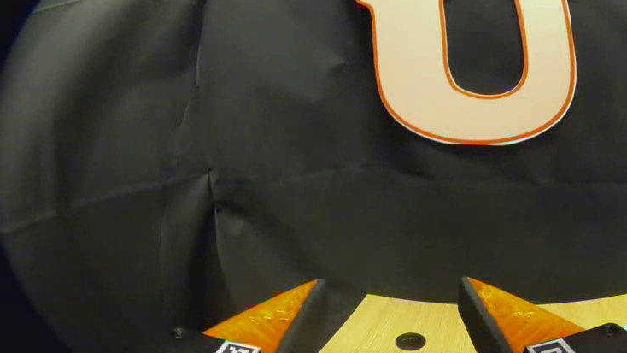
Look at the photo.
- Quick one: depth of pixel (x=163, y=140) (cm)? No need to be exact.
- Roughly 45 cm
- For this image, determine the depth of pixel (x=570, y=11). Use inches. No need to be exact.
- Roughly 7 in
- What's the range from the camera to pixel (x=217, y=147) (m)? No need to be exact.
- Roughly 0.49 m
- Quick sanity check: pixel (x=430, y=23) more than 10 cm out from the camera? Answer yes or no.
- Yes
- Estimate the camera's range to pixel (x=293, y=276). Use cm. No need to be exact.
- Roughly 55 cm
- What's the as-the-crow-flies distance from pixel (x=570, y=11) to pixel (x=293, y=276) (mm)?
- Roughly 730 mm
